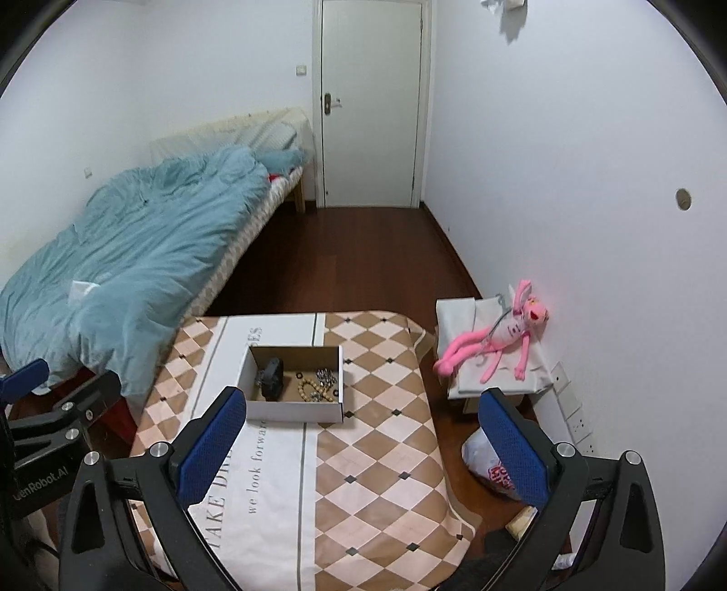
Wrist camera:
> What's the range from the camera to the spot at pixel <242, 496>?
33.7cm
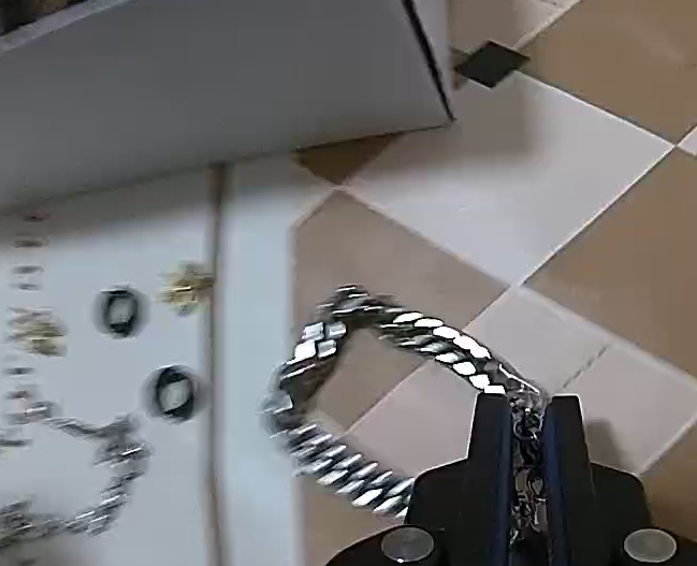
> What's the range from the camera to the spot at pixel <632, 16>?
15.2cm
